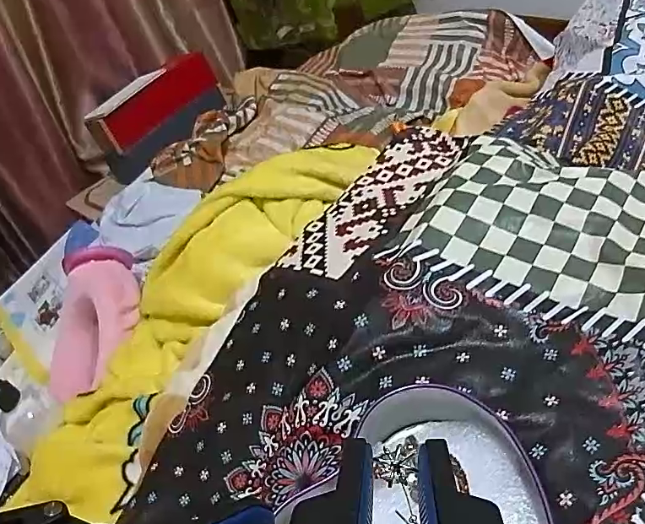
camera proximity the spot at pixel (x=357, y=501) vs the spot at pixel (x=14, y=156) ... spot at pixel (x=357, y=501)
estimated depth of the spot at pixel (x=483, y=155) (cm) ... 30.7
the spot at pixel (x=195, y=44) camera distance (cm) ... 161.2
d(the spot at pixel (x=483, y=155), the spot at pixel (x=357, y=501)) (cm) ... 26.1
